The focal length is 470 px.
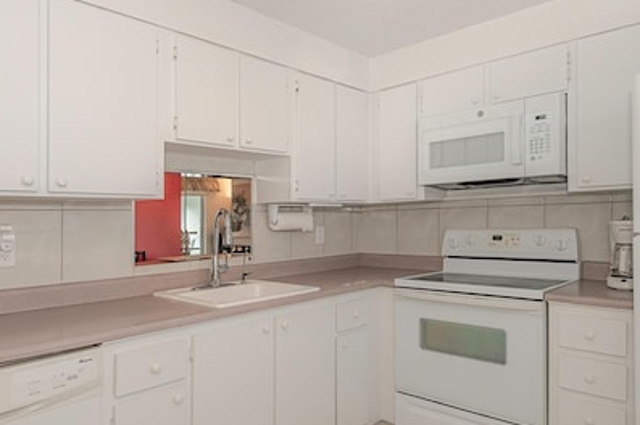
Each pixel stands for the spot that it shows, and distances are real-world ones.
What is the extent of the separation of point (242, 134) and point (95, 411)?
146 centimetres

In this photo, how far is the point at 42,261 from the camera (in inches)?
76.1

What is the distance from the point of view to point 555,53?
8.53 feet

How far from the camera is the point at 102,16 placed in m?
1.84

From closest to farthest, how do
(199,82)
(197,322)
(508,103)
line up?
(197,322) → (199,82) → (508,103)

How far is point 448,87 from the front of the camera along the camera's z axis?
2.98m

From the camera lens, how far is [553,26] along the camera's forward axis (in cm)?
259

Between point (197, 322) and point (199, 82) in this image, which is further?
point (199, 82)

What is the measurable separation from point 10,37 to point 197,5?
883 mm

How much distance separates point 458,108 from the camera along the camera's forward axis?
9.61 ft

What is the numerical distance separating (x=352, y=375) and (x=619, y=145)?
69.1 inches

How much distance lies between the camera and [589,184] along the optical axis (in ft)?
8.16

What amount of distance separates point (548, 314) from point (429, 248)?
1.13 m

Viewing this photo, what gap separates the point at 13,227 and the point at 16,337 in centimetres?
60

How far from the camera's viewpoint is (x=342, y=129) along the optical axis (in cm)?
311

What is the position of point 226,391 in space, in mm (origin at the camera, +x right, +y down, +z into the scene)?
(-398, 749, 1961)

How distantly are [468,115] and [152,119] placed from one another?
5.94ft

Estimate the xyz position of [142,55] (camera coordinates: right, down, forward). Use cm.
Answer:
(-77, -68, 198)

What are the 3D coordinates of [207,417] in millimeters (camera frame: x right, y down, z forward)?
(-459, 823, 1877)

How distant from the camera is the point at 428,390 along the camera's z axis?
262 centimetres

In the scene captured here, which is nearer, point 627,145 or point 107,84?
point 107,84

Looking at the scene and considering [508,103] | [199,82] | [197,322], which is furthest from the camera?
[508,103]

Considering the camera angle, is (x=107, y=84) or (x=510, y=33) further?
(x=510, y=33)
